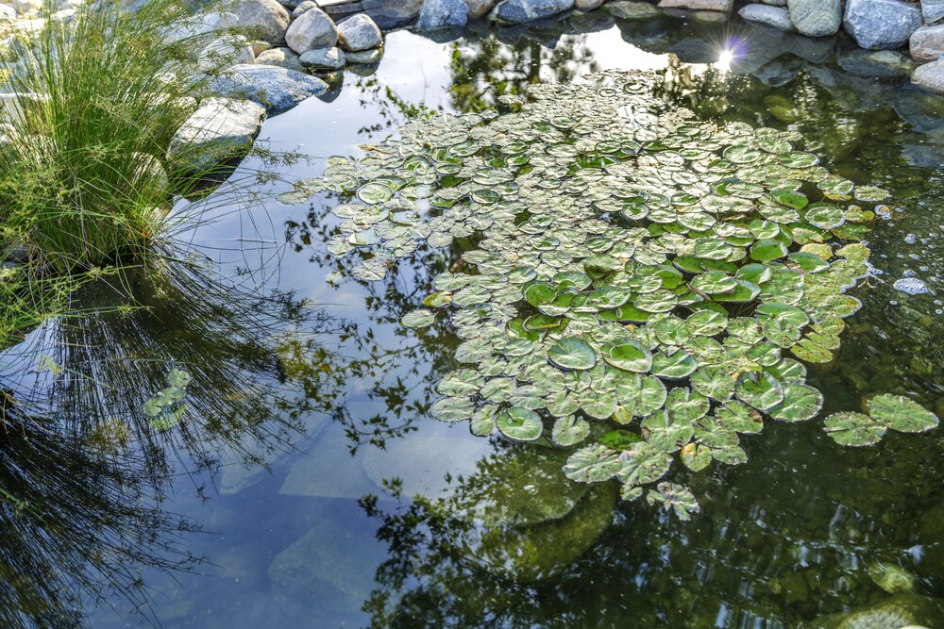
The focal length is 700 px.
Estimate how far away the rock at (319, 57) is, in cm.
529.3
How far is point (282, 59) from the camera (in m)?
5.266
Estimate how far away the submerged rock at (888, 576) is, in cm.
202.1
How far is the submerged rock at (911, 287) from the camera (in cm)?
293.4
